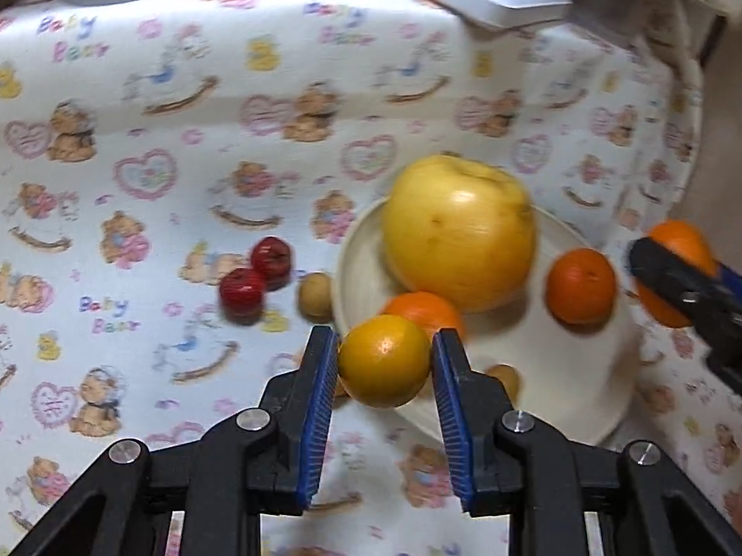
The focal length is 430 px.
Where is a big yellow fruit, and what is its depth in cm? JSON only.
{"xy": [458, 237], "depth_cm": 20.6}
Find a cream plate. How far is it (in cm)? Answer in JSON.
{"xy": [583, 390], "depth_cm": 22.3}
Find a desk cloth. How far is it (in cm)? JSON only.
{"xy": [102, 153], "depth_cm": 18.9}
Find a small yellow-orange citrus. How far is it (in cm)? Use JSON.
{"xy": [384, 361], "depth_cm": 11.6}
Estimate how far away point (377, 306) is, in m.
0.241
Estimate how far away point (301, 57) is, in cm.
20.0
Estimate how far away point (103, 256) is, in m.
0.214
